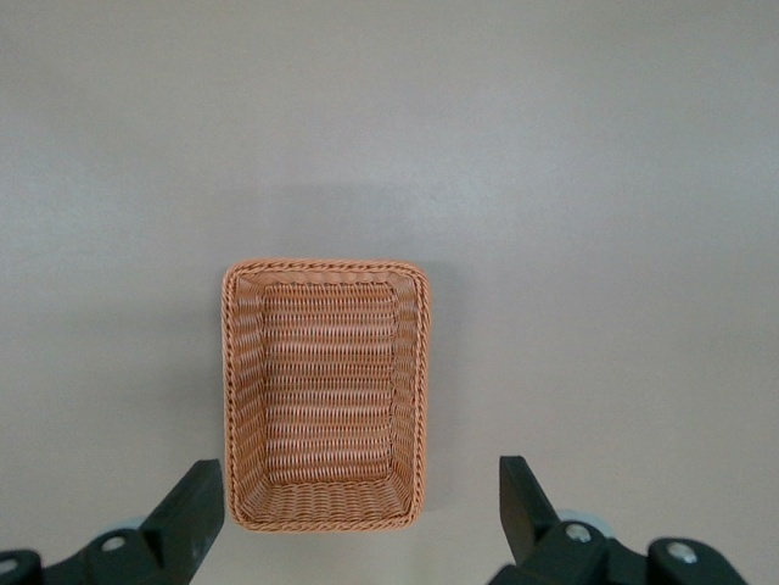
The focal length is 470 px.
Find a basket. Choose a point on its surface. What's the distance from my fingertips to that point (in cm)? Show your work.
Where the fingertips would meet: at (361, 466), depth ≈ 16.4 cm
Basket: at (325, 335), depth ≈ 61.7 cm
Ahead = object depth − fingertip depth = 61.7 − 16.4 = 45.3 cm
Right of the fingertips ≈ -7.7 cm
Down from the fingertips ≈ -0.6 cm
Total distance = √(ahead² + right² + down²) = √(45.3² + (-7.7)² + (-0.6)²) = 46.0 cm
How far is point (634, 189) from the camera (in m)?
0.614
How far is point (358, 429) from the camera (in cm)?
63.6
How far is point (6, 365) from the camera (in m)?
0.608
